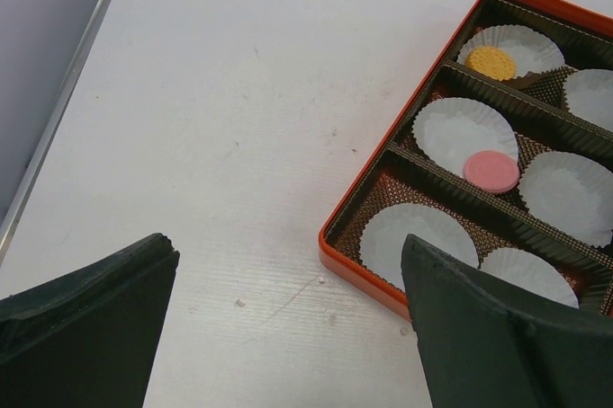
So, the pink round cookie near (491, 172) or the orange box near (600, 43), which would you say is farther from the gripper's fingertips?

orange box

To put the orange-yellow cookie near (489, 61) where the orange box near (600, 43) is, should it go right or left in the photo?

right

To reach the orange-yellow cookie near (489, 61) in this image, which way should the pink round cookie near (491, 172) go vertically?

up

